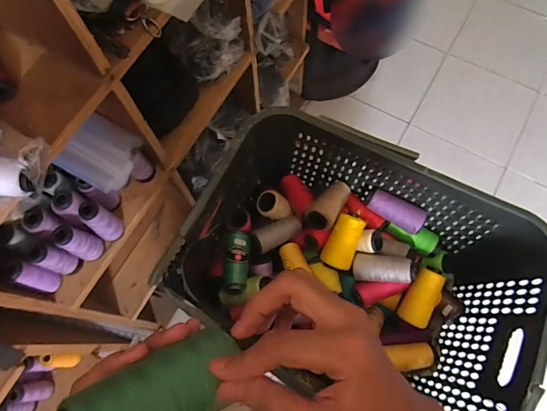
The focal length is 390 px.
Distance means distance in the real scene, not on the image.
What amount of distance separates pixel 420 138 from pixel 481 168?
0.785 feet

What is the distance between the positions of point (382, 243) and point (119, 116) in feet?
1.735

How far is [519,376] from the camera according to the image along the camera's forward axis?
1.808 ft

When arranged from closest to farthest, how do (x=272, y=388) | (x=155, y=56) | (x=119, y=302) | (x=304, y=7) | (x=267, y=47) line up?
(x=272, y=388) → (x=155, y=56) → (x=267, y=47) → (x=119, y=302) → (x=304, y=7)

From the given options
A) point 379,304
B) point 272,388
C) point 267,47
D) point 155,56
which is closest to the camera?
point 272,388

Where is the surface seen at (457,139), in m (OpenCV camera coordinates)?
(0.725, -0.258, 1.519)

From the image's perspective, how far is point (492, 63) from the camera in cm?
158.7

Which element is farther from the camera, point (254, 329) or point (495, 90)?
point (495, 90)

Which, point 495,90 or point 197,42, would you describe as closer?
point 197,42

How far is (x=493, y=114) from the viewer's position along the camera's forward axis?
4.855 ft

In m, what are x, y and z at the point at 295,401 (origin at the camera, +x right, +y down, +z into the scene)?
(0.012, 0.107, 0.210)

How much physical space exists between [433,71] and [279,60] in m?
0.729

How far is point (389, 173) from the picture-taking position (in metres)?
0.704

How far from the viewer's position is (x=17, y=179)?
438 mm

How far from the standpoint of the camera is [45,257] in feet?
2.083

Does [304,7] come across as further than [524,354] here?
Yes

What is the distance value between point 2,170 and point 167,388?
1.200 feet

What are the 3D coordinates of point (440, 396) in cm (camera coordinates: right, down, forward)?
(29.5, 33.7, 68.2)

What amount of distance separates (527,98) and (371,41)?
649mm

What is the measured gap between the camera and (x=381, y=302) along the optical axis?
2.587 feet

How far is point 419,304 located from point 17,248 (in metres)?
0.714

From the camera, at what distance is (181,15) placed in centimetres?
57.0

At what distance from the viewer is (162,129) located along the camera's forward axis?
74.6cm
